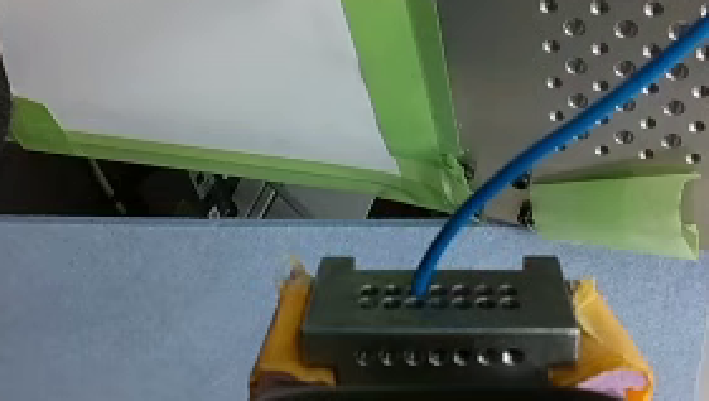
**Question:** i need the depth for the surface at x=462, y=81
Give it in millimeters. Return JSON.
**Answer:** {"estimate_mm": 346}

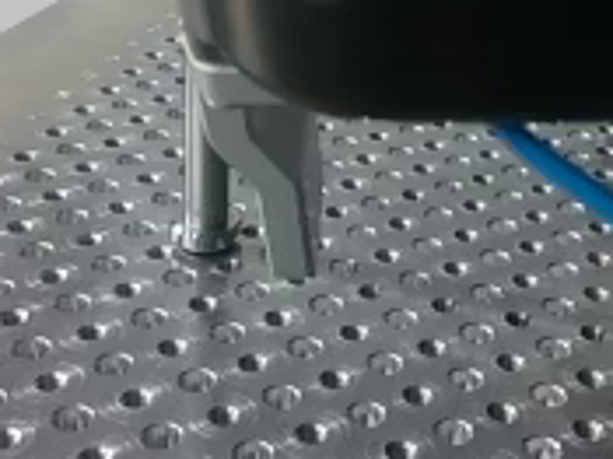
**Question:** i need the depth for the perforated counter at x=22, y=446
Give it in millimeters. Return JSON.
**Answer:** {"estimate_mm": 229}

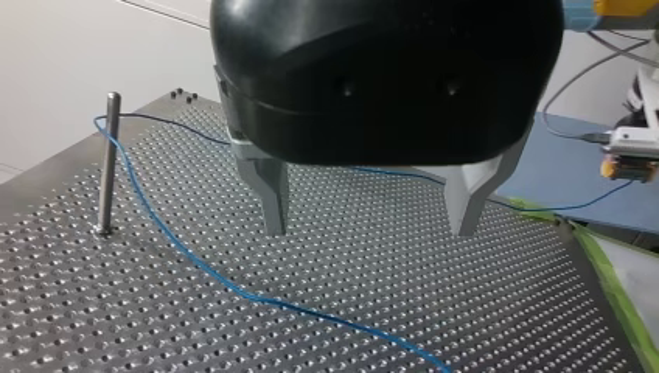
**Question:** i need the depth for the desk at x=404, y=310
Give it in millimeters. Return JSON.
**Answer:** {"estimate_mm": 547}

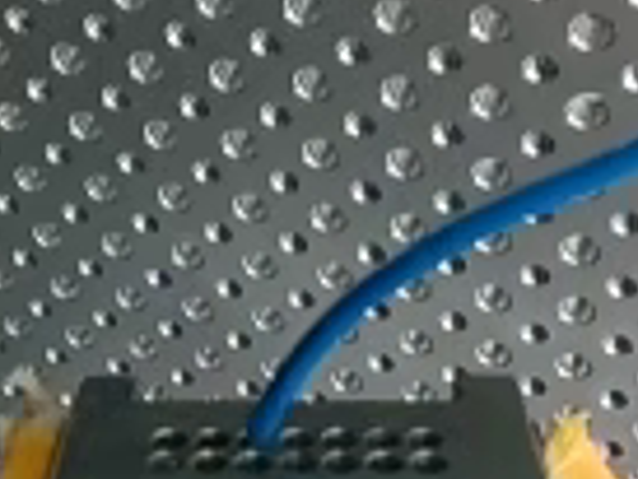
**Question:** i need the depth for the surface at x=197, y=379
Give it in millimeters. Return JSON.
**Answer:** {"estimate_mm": 399}

